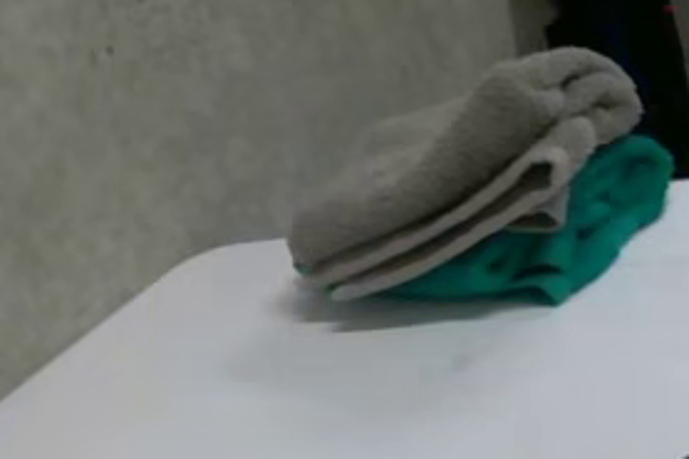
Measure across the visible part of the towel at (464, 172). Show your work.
Physical span ≈ 24.3 cm
Endpoints: (293, 255), (635, 91)
Apparent span = √((635 − 293)² + (255 − 91)²) = 379 px
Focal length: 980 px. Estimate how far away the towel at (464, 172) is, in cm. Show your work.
Distance from the camera = focal length × physical span ÷ apparent span = 980 × 24.3 ÷ 379 = 62.8 cm
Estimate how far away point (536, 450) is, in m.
0.441
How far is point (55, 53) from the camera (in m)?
0.849
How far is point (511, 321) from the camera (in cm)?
56.6
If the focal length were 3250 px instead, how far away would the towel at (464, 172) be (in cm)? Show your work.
Distance from the camera = focal length × physical span ÷ apparent span = 3250 × 24.3 ÷ 379 = 208.4 cm
